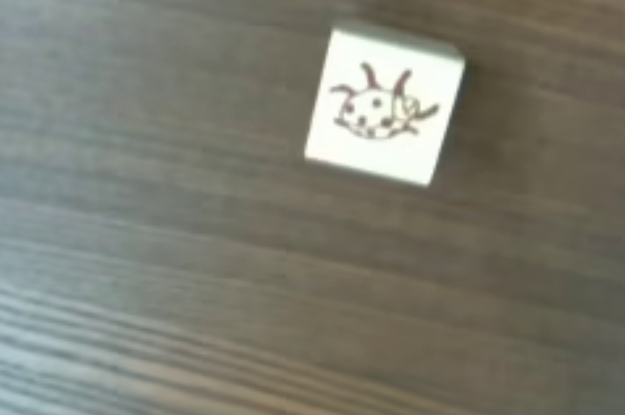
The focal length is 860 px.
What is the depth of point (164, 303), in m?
0.282
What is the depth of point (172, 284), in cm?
27.9
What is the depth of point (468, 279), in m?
0.269
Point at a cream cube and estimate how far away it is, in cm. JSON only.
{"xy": [387, 72], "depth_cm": 18.8}
